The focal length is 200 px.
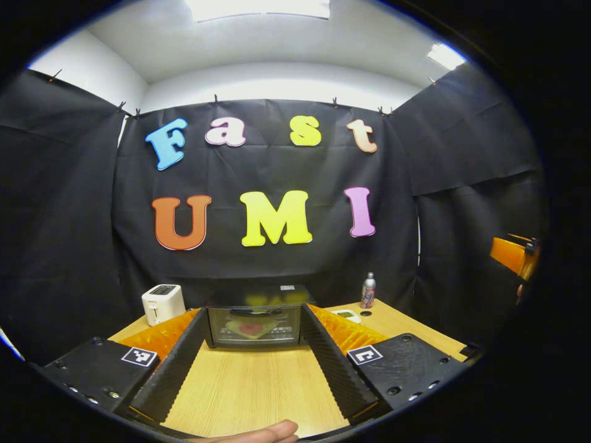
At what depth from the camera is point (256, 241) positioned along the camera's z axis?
0.90m

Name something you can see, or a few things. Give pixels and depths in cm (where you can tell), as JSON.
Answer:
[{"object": "table", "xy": [251, 394]}, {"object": "food", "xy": [250, 327], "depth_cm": 47.4}]

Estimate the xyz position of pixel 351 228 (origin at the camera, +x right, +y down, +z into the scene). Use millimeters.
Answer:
(284, 39, 967)

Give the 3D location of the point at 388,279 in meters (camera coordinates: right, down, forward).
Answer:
(0.515, 0.343, 0.940)

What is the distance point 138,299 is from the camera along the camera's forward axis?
2.372 ft

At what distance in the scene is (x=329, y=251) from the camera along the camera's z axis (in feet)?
3.09

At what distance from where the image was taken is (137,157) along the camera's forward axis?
2.529 feet

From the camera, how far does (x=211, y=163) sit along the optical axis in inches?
35.76

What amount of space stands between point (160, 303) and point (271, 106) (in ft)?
4.24

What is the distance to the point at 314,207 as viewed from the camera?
38.36 inches

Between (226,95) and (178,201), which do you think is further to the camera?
(226,95)

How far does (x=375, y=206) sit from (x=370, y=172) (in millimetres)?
216

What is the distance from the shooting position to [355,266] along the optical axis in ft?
3.10

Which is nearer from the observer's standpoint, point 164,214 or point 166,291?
point 166,291

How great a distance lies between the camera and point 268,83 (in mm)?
1215

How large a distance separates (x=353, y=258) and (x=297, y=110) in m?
1.03

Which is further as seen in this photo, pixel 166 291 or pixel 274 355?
pixel 166 291

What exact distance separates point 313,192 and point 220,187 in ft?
1.52
